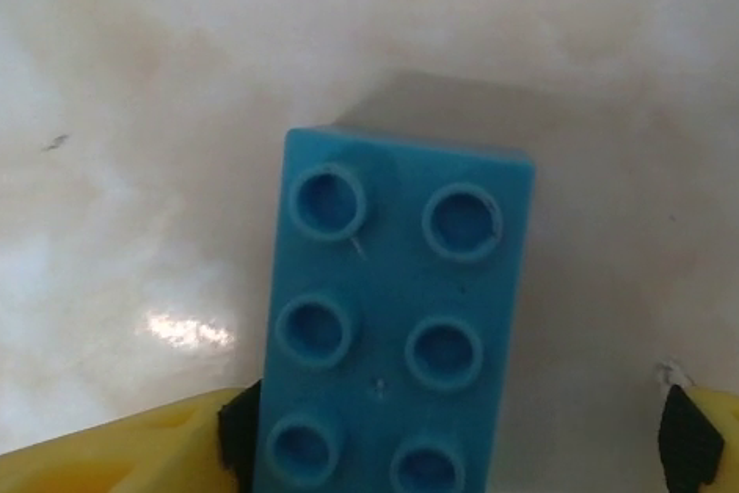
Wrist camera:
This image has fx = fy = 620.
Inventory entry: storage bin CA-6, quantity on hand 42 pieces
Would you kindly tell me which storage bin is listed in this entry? Storage bin CA-6
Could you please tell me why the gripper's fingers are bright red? The gripper's fingers are actually yellow, with dark tips.
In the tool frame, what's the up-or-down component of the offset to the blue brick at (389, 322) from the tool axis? Up 2.3cm.
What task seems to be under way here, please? Apparently picking up or placing a toy brick
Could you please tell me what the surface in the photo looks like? A glossy, cream-and-grey mottled surface
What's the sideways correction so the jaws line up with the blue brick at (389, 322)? Left 0.9cm.
